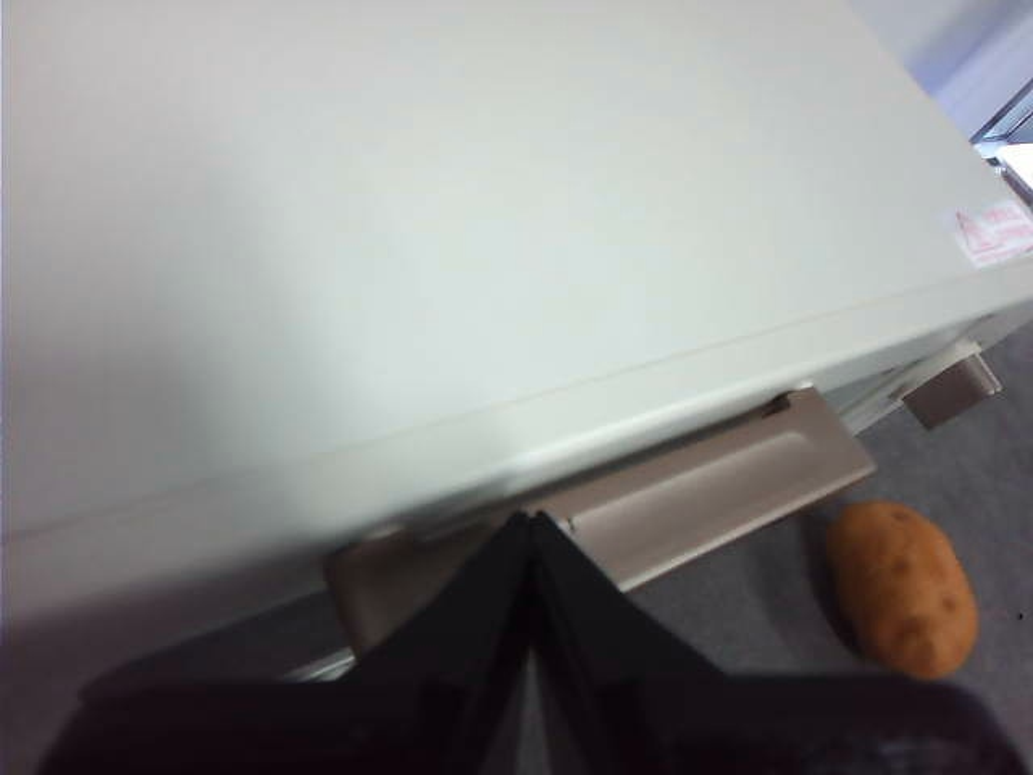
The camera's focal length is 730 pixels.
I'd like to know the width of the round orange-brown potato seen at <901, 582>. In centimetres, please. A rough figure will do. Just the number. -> 6
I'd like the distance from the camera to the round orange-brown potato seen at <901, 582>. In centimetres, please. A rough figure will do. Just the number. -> 36
